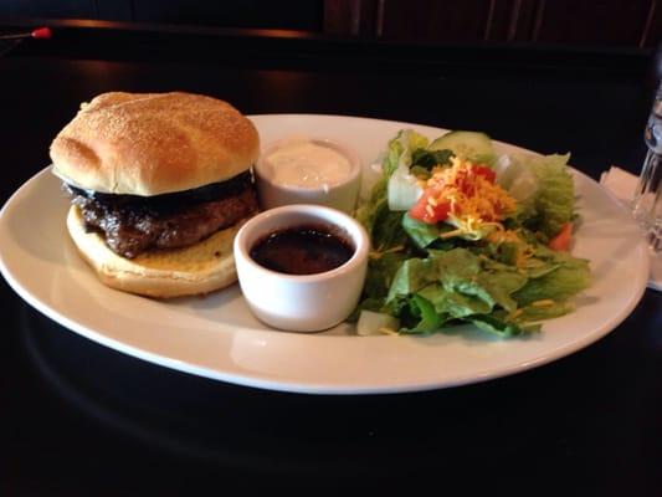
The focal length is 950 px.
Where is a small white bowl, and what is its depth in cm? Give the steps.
Position in the image: (303, 288)
Opposite edges: (235, 261), (364, 280)
Apparent size = sqrt((364 - 235)**2 + (280 - 261)**2) = 130 px
Actual size ~ 6.4 cm
Distance = focal length * actual size / apparent size = 950 * 6.4 / 130 = 46.8 cm
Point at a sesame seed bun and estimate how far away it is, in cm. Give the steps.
Position in the image: (154, 144)
Opposite edges: (52, 149), (258, 139)
Apparent size = sqrt((258 - 52)**2 + (149 - 139)**2) = 206 px
Actual size ~ 10.7 cm
Distance = focal length * actual size / apparent size = 950 * 10.7 / 206 = 49.3 cm
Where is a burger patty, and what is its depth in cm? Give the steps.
Position in the image: (163, 215)
Opposite edges: (86, 223), (255, 205)
Apparent size = sqrt((255 - 86)**2 + (223 - 205)**2) = 170 px
Actual size ~ 8.9 cm
Distance = focal length * actual size / apparent size = 950 * 8.9 / 170 = 49.7 cm
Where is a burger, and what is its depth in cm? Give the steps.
Position in the image: (157, 189)
Opposite edges: (129, 95), (189, 293)
Apparent size = sqrt((189 - 129)**2 + (293 - 95)**2) = 207 px
Actual size ~ 10.8 cm
Distance = focal length * actual size / apparent size = 950 * 10.8 / 207 = 49.6 cm
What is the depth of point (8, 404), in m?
0.43
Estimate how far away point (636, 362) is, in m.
0.46
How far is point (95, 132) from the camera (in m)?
0.50
